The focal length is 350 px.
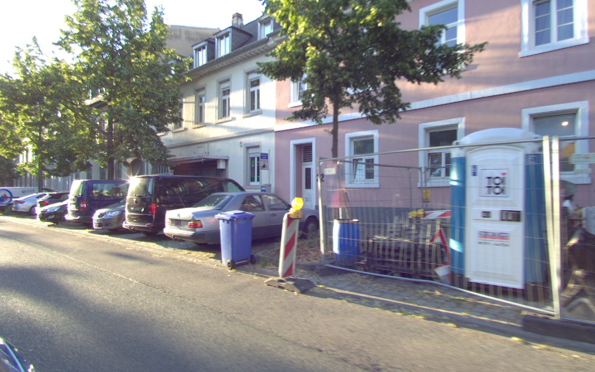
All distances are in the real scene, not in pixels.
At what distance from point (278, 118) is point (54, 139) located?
740 inches

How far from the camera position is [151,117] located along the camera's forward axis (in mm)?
17250

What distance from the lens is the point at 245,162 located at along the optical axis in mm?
17878

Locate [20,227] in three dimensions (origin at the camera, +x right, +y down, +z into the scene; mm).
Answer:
(-12724, 1852, 16088)

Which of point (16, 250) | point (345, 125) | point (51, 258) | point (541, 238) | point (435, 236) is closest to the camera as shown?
point (541, 238)

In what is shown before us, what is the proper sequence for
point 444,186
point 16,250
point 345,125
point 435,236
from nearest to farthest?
1. point 435,236
2. point 16,250
3. point 444,186
4. point 345,125

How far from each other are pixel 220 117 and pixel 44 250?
1199 centimetres

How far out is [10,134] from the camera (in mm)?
24913

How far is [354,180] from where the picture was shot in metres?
13.8

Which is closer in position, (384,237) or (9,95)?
(384,237)

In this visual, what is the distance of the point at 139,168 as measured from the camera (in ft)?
85.9

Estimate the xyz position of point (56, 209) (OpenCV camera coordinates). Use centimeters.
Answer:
(-1132, 106, 1642)

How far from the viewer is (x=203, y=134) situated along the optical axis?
20.2 metres

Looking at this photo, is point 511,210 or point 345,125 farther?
point 345,125

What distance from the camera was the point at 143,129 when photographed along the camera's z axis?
16.2 meters

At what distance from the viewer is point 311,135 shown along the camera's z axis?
15001mm

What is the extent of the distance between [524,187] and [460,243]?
58.0 inches

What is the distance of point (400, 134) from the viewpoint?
40.5 feet

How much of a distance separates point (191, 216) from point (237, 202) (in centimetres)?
125

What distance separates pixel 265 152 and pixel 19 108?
11.7m

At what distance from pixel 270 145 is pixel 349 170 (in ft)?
14.9

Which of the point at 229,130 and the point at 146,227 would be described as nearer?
the point at 146,227

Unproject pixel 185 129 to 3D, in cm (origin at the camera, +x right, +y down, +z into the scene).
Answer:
(-690, -334, 2153)
